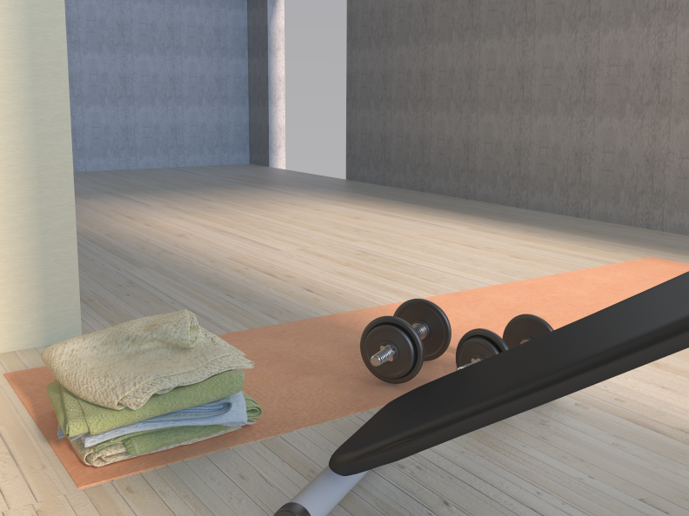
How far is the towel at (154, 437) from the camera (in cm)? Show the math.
Edge pixels: (77, 455), (261, 409)
Real size ~ 42.8 cm
Size in pixels = sqrt((261 - 77)**2 + (455 - 409)**2) = 190 px
Focal length ~ 770 px
Depth = focal length * real size / size in pixels = 770 * 42.8 / 190 = 173.5 cm
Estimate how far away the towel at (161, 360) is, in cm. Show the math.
Edge pixels: (42, 352), (253, 366)
Real size ~ 46.6 cm
Size in pixels = sqrt((253 - 42)**2 + (366 - 352)**2) = 211 px
Depth = focal length * real size / size in pixels = 770 * 46.6 / 211 = 170.1 cm
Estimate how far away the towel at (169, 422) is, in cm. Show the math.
Edge pixels: (58, 422), (262, 411)
Real size ~ 46.1 cm
Size in pixels = sqrt((262 - 58)**2 + (422 - 411)**2) = 204 px
Depth = focal length * real size / size in pixels = 770 * 46.1 / 204 = 174.0 cm
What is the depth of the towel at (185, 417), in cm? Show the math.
Edge pixels: (86, 447), (246, 404)
Real size ~ 36.7 cm
Size in pixels = sqrt((246 - 86)**2 + (447 - 404)**2) = 166 px
Depth = focal length * real size / size in pixels = 770 * 36.7 / 166 = 170.2 cm
